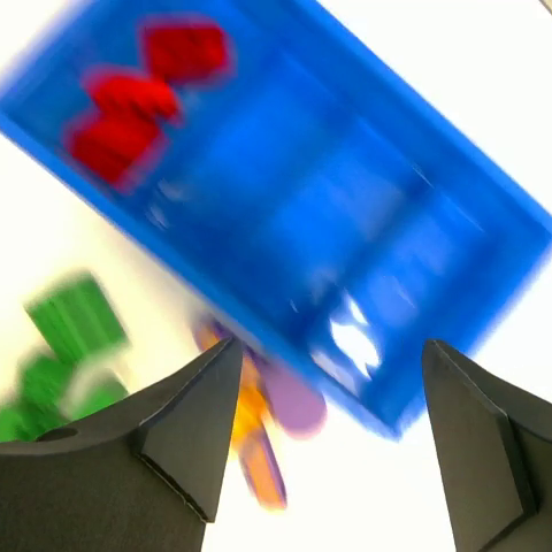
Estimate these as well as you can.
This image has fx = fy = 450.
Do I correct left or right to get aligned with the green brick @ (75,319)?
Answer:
left
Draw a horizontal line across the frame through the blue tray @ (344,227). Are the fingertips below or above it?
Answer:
below
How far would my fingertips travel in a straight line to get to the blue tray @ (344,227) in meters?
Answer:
0.238 metres
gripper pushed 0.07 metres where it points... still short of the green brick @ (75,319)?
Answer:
yes
